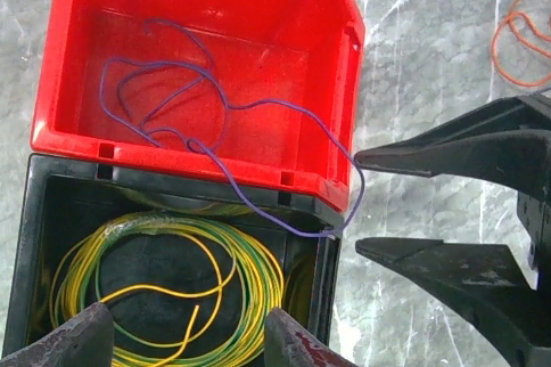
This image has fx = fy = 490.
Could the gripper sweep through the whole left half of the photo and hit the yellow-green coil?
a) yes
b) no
a
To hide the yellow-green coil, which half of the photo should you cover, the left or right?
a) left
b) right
a
